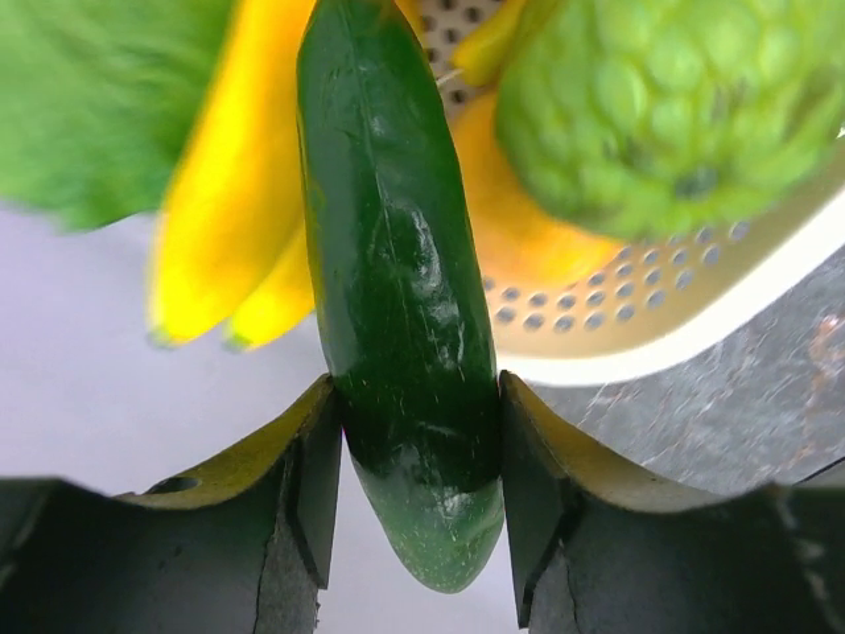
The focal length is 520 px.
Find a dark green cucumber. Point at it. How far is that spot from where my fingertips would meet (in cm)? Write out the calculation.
Where the fingertips would meet: pixel (424, 384), depth ~ 14.9 cm
Dark green cucumber: pixel (396, 304), depth ~ 11.3 cm
Ahead = object depth - fingertip depth = 11.3 - 14.9 = -3.6 cm
Right of the fingertips ~ -0.6 cm
Down from the fingertips ~ -2.2 cm
Straight-line distance = sqrt(ahead**2 + right**2 + down**2) = sqrt((-3.6)**2 + (-0.6)**2 + (-2.2)**2) = 4.3 cm
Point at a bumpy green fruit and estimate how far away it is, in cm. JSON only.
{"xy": [667, 106], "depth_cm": 9.5}
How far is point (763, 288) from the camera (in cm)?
14.8
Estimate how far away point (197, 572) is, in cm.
5.5
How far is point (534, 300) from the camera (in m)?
0.207
